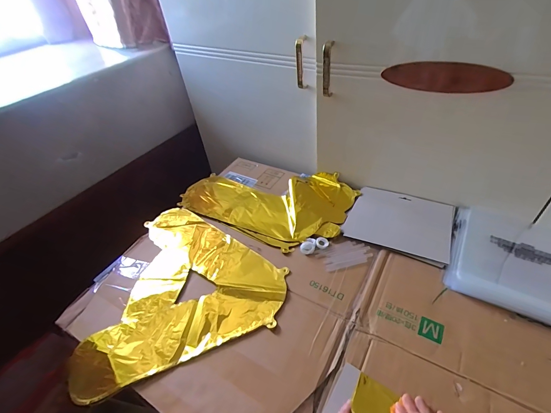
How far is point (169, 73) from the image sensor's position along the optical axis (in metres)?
1.047

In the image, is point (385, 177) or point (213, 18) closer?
point (385, 177)

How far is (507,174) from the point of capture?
585mm

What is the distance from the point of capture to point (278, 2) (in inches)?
49.30

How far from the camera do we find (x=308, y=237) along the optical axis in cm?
60.7

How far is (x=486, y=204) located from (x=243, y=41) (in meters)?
1.095

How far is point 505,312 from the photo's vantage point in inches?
18.52

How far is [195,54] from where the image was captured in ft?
3.114

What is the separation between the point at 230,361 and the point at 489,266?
1.556 ft

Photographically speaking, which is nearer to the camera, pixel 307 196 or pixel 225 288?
pixel 225 288

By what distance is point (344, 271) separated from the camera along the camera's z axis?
0.551 m

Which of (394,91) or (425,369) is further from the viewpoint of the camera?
(394,91)

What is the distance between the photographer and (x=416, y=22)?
1.031 metres

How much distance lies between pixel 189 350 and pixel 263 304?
0.452ft

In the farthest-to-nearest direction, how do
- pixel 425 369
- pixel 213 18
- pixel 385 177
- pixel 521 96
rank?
pixel 213 18 > pixel 385 177 > pixel 521 96 > pixel 425 369

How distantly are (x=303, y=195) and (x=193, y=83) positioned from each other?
1.936ft

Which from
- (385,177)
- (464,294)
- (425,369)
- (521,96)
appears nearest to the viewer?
(425,369)

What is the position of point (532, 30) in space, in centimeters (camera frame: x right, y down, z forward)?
(79.5, -54.4, 90.3)

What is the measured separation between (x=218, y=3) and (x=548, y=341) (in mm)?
1316

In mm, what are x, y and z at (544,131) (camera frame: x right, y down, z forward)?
(498, -139, 542)

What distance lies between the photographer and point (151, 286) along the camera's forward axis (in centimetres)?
55.8

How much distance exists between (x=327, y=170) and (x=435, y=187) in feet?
0.808

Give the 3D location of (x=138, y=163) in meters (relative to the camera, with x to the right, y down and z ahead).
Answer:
(-0.473, -0.146, 1.003)
